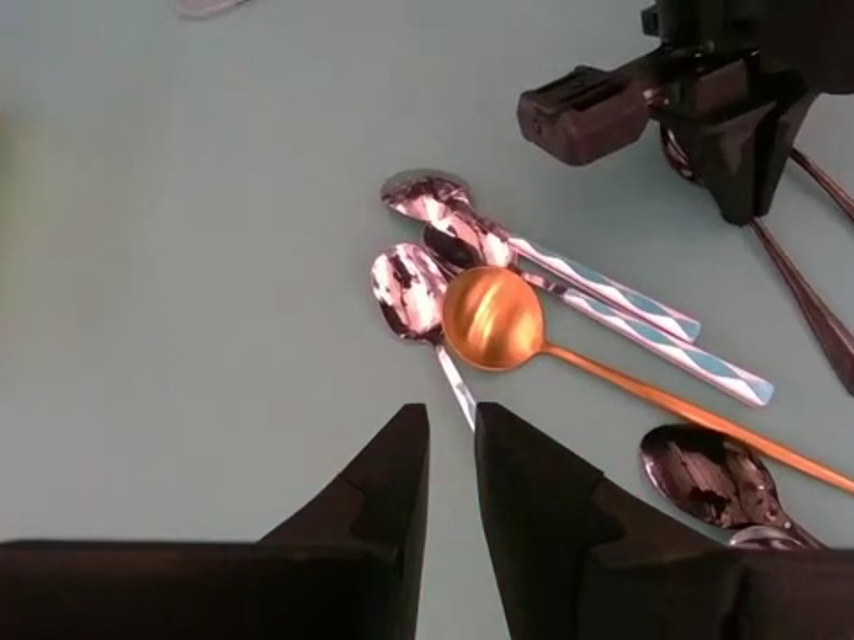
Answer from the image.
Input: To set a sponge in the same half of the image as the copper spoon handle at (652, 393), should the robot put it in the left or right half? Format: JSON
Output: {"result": "right"}
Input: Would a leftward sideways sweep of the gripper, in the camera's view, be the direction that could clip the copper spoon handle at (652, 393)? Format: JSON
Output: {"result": "no"}
